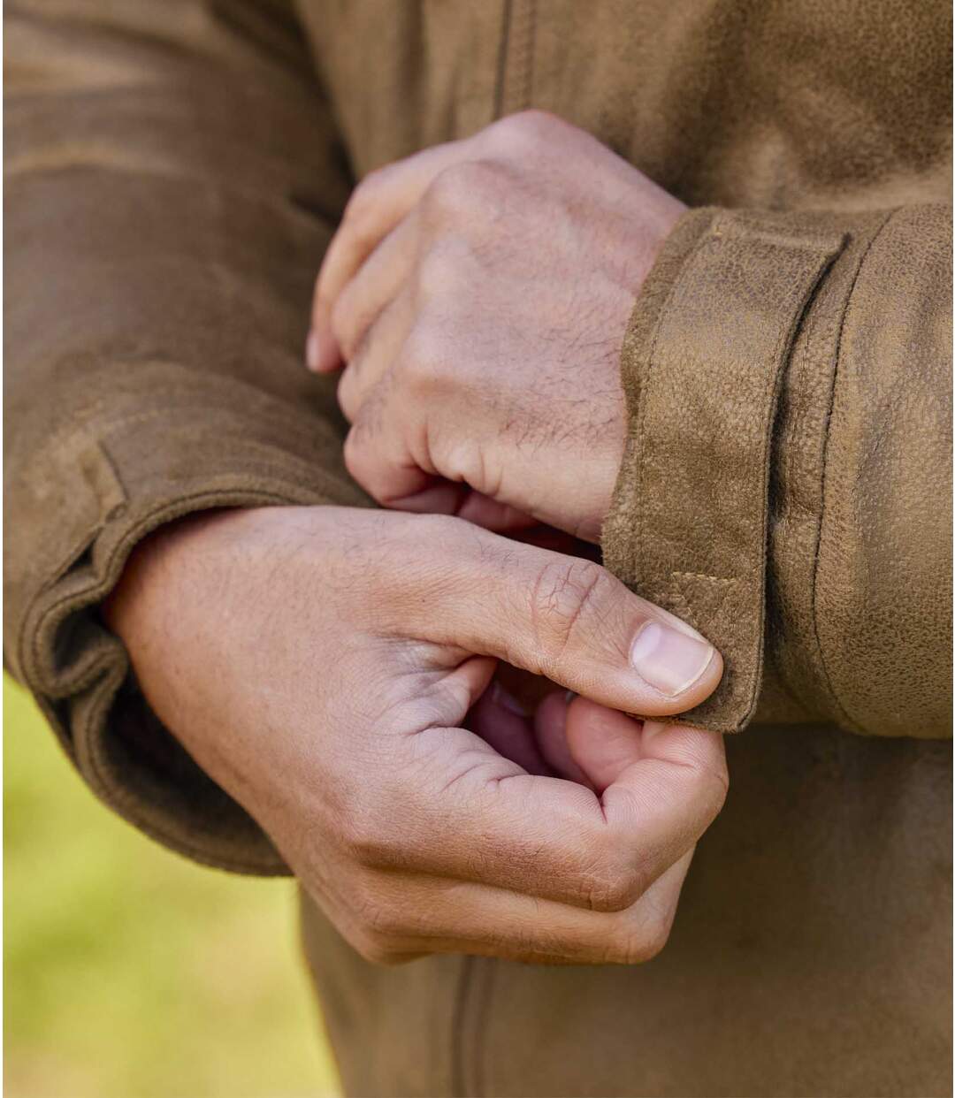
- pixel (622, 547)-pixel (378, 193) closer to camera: pixel (622, 547)
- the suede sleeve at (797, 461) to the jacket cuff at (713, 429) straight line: 2.0 cm
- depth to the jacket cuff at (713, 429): 41.5 cm
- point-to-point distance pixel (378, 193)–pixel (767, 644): 17.3 cm
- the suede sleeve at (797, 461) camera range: 41.3 cm
